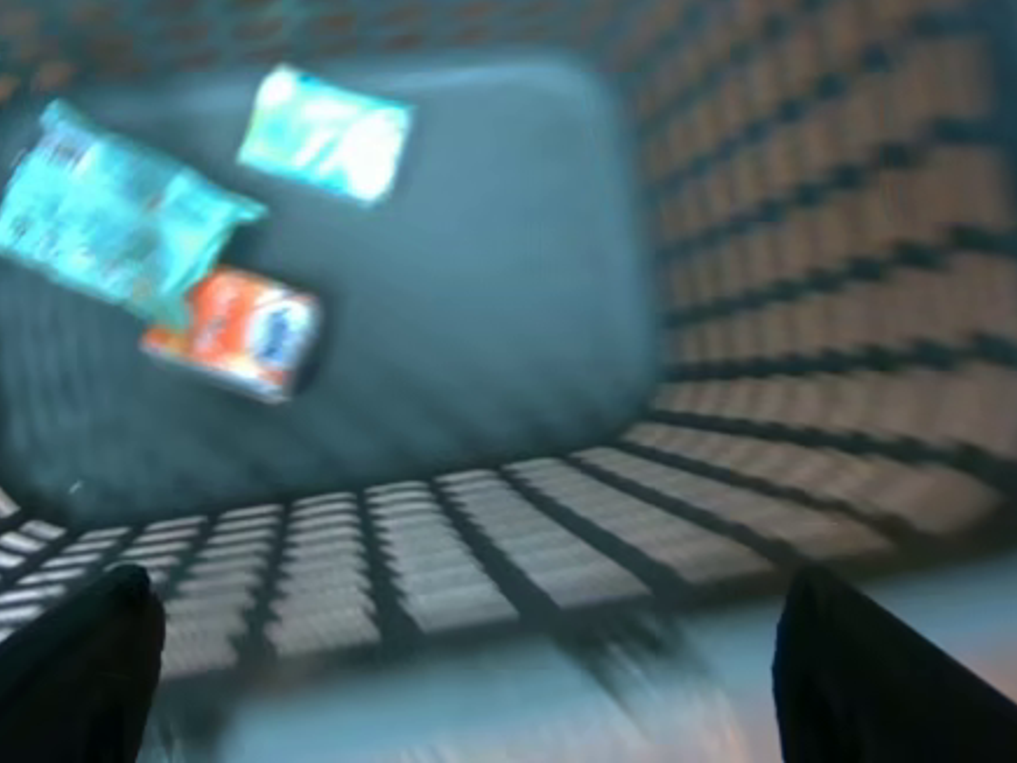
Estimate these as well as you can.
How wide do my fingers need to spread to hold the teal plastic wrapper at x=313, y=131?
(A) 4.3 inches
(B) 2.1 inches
(B) 2.1 inches
